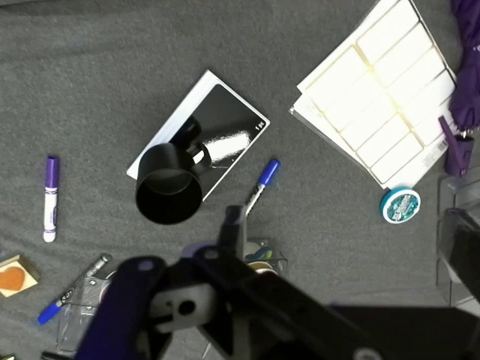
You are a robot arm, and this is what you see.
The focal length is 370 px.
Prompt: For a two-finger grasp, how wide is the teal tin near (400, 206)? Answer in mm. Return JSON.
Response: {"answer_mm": 82}

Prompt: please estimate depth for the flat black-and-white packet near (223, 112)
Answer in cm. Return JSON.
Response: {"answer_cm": 54.5}

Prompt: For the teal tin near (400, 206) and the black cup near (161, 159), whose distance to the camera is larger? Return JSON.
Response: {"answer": "teal tin"}

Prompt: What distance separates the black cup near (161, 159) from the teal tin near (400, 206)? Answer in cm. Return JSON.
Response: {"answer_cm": 48.9}

